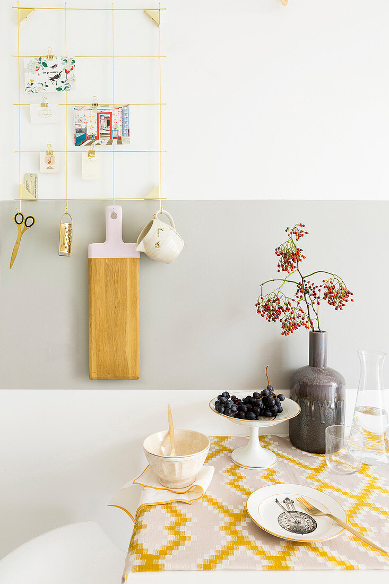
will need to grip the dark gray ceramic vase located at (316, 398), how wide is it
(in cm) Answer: 12.6 centimeters
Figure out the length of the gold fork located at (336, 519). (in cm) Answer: 19.9 centimeters
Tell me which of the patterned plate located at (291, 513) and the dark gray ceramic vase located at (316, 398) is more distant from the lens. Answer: The dark gray ceramic vase
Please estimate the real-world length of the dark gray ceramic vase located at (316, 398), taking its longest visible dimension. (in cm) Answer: 27.6 centimeters
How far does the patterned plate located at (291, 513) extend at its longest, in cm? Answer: 18.8 centimeters
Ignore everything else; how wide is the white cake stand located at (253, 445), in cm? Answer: 18.8 centimeters
